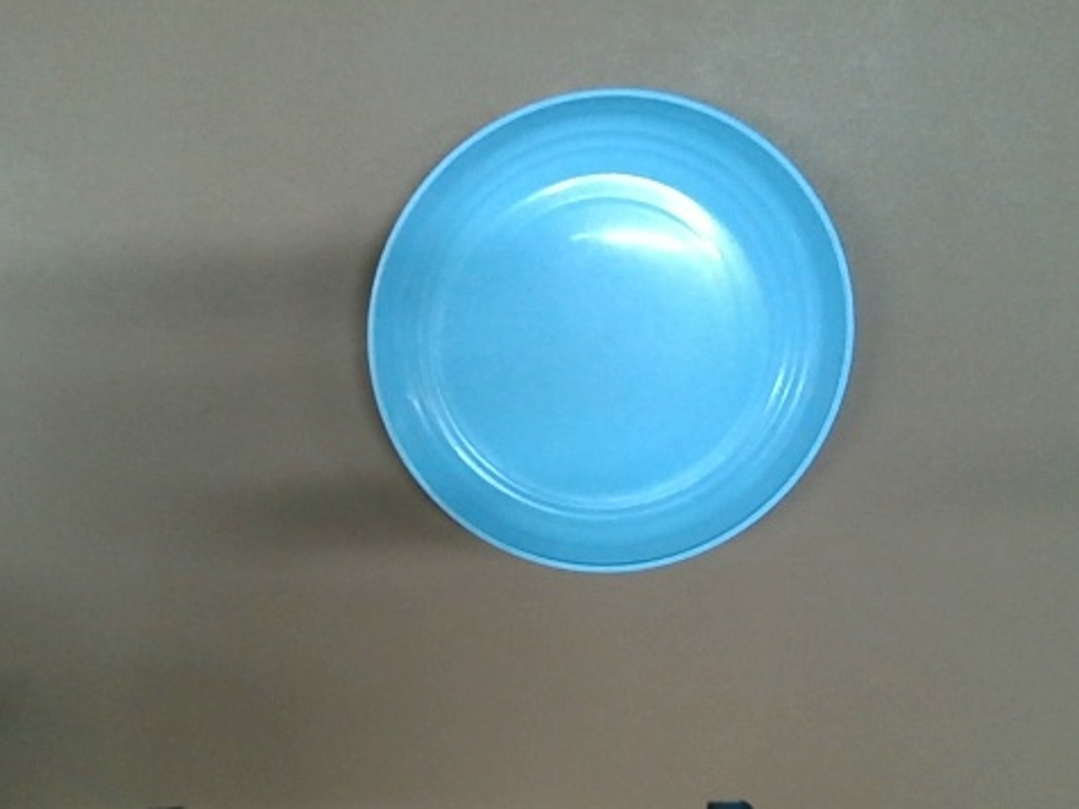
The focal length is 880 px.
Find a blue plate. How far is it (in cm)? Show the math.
Pixel: (613, 329)
Edge pixels: (368, 331), (853, 331)
Size in pixels = 853 - 368 = 485 px
True size ≈ 19.5 cm
Distance from the camera = focal length · true size / size in pixels = 880 · 19.5 / 485 = 35.4 cm
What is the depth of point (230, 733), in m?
0.455
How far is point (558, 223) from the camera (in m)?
0.362
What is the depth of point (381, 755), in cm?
45.5
